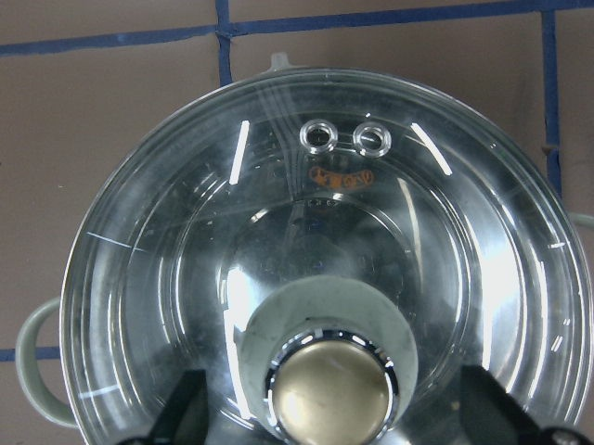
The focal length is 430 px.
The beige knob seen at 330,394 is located 0.9 in from the end effector's fingertips.
